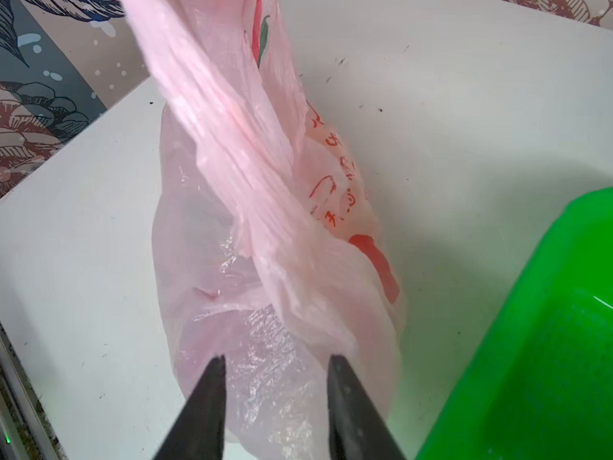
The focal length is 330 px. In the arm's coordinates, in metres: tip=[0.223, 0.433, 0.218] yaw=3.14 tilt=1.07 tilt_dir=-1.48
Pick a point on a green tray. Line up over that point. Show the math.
Green tray: at (600, 389)
Where the gripper would land: (321, 406)
Offset right in the picture ≈ 0.203 m
Offset up in the picture ≈ 0.009 m
Picture right, in the arm's axes = (cos(yaw), sin(yaw)) = (cos(3.14), sin(3.14)) = (-1.000, 0.002)
Picture up, in the arm's axes = (-sin(yaw), cos(yaw)) = (-0.002, -1.000)
Move = offset right * picture right + offset up * picture up = 0.203 * (-1.000, 0.002) + 0.009 * (-0.002, -1.000) = (-0.203, -0.009) m
New position = tip + move = (0.223, 0.433) + (-0.203, -0.009) = (0.020, 0.424) m
Length of the move = sqrt((-0.203)^2 + (-0.009)^2) = 0.203 m
Lined up before the move (within 0.02 m)? 0.203 >= 0.02, so no
